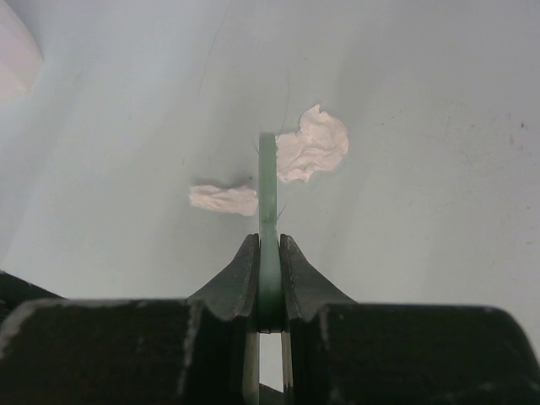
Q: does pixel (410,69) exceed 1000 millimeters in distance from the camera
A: no
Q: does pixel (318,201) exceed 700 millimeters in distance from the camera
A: no
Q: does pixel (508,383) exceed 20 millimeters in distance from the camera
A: yes
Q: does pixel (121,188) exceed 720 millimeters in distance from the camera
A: no
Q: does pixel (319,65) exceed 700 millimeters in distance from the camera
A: no
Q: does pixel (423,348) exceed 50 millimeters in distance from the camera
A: no
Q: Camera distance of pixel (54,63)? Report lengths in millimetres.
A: 555
